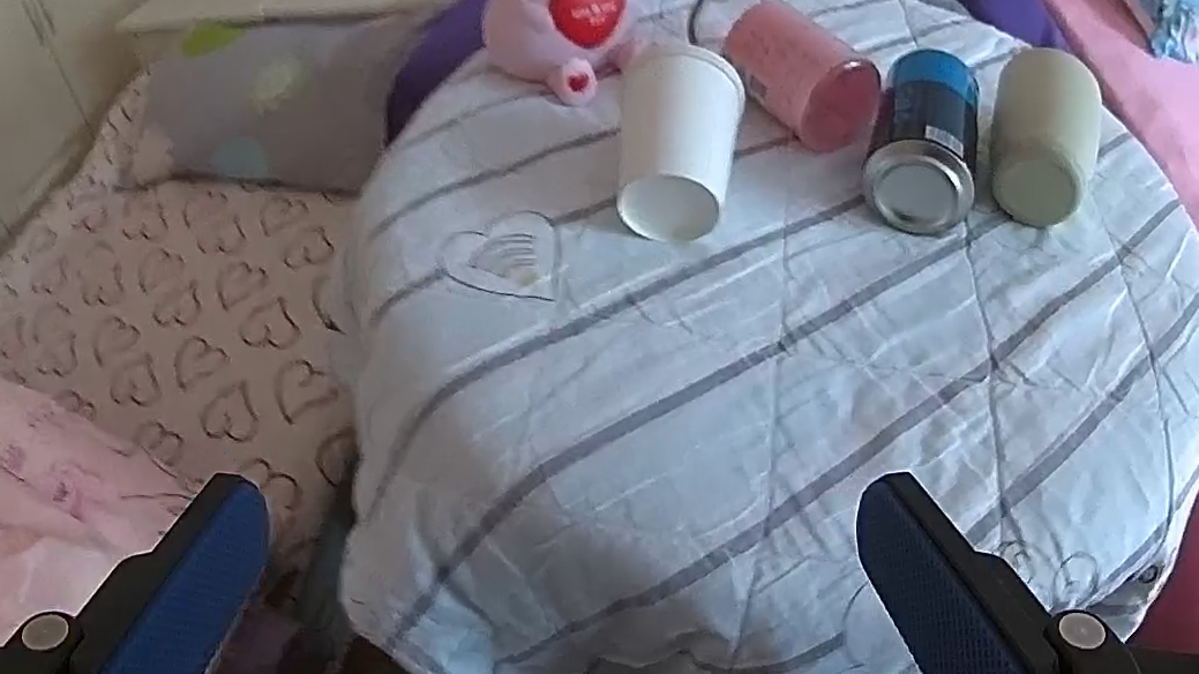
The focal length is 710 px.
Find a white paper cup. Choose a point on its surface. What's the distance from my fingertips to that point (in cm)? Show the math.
Where the fingertips would meet: at (555, 459), depth ~ 13.1 cm
White paper cup: at (686, 96), depth ~ 36.8 cm
Ahead = object depth - fingertip depth = 36.8 - 13.1 = 23.7 cm
Right of the fingertips ~ 6.9 cm
Down from the fingertips ~ -12.9 cm
Straight-line distance = sqrt(ahead**2 + right**2 + down**2) = sqrt(23.7**2 + 6.9**2 + (-12.9)**2) = 27.9 cm
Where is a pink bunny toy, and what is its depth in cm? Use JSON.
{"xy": [563, 2], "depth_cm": 45.6}
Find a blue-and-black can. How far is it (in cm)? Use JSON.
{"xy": [922, 152], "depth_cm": 33.9}
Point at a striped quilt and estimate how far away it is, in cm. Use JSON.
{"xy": [621, 444], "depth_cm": 29.7}
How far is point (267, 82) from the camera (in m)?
1.153
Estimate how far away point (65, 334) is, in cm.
97.2
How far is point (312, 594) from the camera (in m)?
0.751
